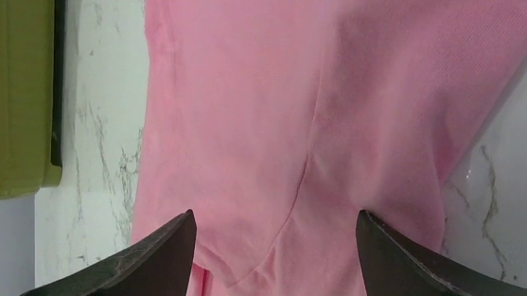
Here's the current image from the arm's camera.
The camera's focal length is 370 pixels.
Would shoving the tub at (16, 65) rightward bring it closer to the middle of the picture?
Yes
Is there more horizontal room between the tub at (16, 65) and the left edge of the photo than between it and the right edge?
No
